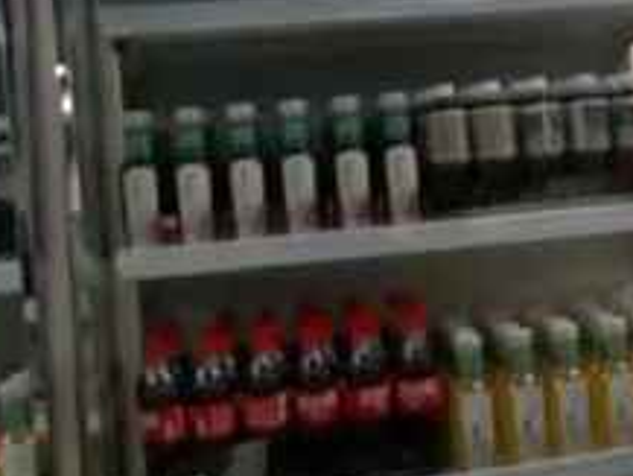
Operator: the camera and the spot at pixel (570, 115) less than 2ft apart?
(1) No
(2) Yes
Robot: 1
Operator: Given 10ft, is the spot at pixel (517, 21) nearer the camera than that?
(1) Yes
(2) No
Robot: 1
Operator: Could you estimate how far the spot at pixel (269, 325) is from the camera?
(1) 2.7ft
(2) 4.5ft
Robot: 2
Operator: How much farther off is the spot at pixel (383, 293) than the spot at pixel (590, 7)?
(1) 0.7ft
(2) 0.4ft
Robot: 1
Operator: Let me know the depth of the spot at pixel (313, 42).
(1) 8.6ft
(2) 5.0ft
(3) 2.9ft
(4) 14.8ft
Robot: 2
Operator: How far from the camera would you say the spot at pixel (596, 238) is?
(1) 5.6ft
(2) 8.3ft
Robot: 1
